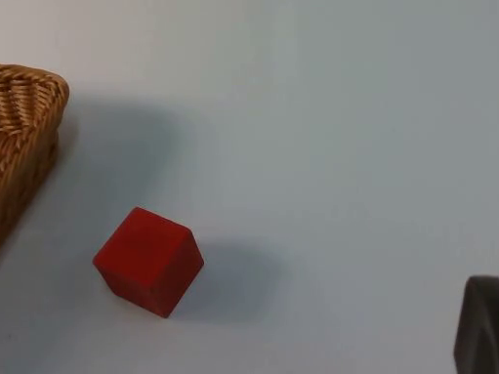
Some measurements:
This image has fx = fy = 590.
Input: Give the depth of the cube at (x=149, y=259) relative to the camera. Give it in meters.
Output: Approximately 0.394 meters
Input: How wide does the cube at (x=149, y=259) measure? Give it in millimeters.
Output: Approximately 65 millimeters
